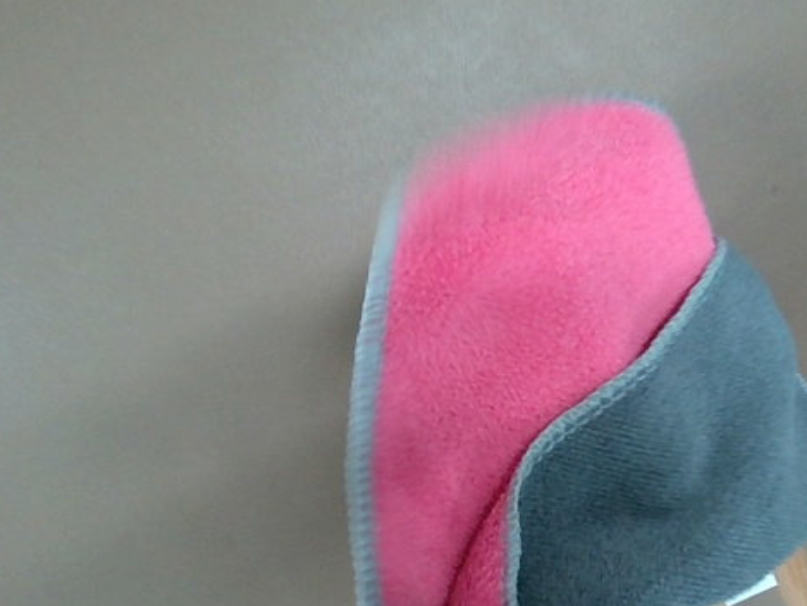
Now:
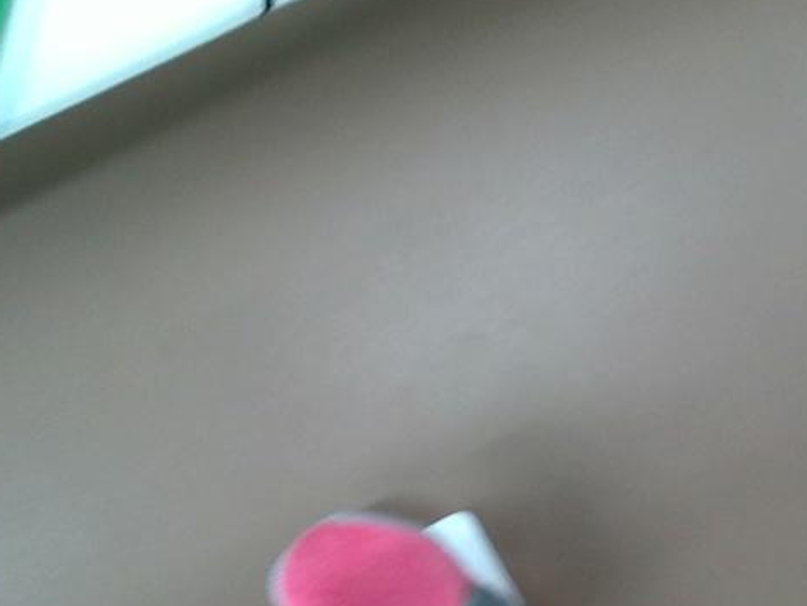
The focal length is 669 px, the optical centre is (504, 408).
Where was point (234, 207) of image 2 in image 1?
out of view
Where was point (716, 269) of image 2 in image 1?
out of view
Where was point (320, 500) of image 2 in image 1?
[422, 110]
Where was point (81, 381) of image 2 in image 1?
out of view
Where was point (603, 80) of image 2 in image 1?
out of view
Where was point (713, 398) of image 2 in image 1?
out of view
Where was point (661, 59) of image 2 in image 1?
out of view
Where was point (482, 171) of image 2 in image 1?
out of view
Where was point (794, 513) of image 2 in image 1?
out of view
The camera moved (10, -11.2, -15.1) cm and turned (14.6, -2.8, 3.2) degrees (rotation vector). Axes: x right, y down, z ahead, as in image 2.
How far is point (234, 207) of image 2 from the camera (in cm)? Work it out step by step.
In image 1: out of view, so can't triangulate
Estimated depth ≈ 44.4 cm
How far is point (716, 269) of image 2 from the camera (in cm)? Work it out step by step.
In image 1: out of view, so can't triangulate
Estimated depth ≈ 46.1 cm
